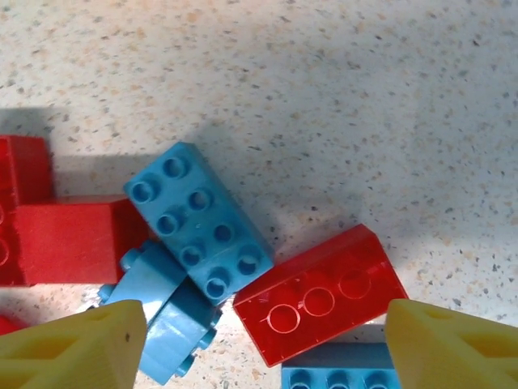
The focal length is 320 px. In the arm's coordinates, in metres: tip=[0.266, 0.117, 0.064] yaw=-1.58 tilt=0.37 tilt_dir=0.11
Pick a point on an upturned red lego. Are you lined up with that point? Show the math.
Upturned red lego: pixel (324, 299)
Spot straight below the gripper: (268, 274)
Error right in the picture ≈ 0.023 m
Error up in the picture ≈ -0.010 m
Picture right, in the arm's axes = (cos(yaw), sin(yaw)) = (cos(-1.58), sin(-1.58)) = (-0.009, -1.000)
Picture up, in the arm's axes = (-sin(yaw), cos(yaw)) = (1.000, -0.009)
Move = error right × picture right + error up × picture up = 0.023 × (-0.009, -1.000) + (-0.010) × (1.000, -0.009) = (-0.010, -0.023) m
Target = tip + move = (0.266, 0.117) + (-0.010, -0.023) = (0.256, 0.094) m
Distance to move = √((-0.010)² + (-0.023)²) = 0.025 m
Lined up (within 0.02 m)? 0.025 ≥ 0.02, so no
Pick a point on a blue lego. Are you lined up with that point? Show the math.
Blue lego: pixel (199, 220)
Spot straight below the gripper: (268, 274)
Error right in the picture ≈ -0.027 m
Error up in the picture ≈ 0.023 m
Picture right, in the arm's axes = (cos(yaw), sin(yaw)) = (cos(-1.58), sin(-1.58)) = (-0.009, -1.000)
Picture up, in the arm's axes = (-sin(yaw), cos(yaw)) = (1.000, -0.009)
Move = error right × picture right + error up × picture up = -0.027 × (-0.009, -1.000) + 0.023 × (1.000, -0.009) = (0.023, 0.027) m
Target = tip + move = (0.266, 0.117) + (0.023, 0.027) = (0.289, 0.144) m
Distance to move = √(0.023² + 0.027²) = 0.035 m
Lined up (within 0.02 m)? 0.035 ≥ 0.02, so no
